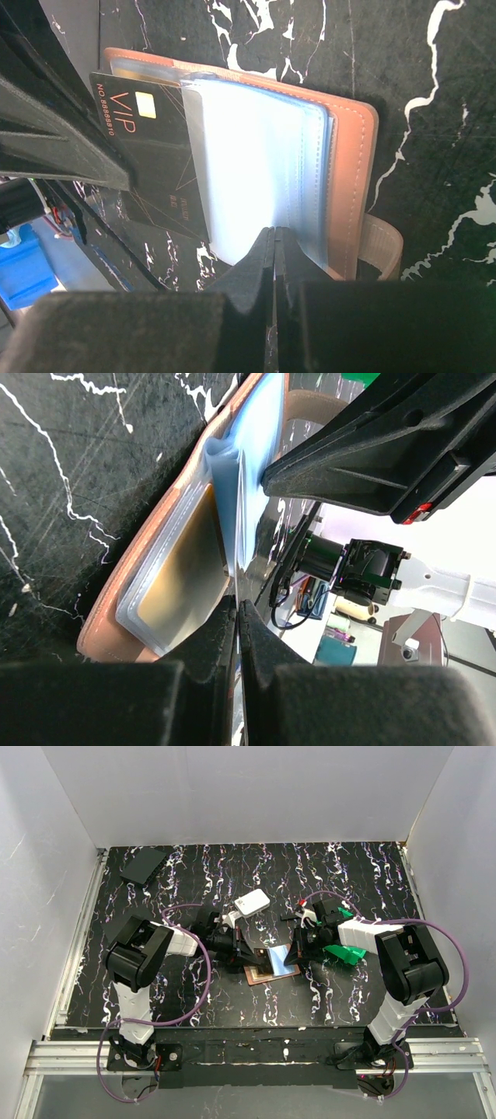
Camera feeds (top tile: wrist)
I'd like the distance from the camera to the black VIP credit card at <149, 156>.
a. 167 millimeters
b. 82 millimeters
a. 167 millimeters
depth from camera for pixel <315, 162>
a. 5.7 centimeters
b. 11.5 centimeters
b. 11.5 centimeters
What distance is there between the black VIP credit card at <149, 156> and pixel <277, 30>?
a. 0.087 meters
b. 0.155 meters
a. 0.087 meters
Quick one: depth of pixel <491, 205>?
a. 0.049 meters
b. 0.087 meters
b. 0.087 meters
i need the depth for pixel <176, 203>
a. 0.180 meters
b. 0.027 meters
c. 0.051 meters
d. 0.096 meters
a. 0.180 meters
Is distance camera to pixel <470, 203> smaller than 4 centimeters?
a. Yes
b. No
b. No
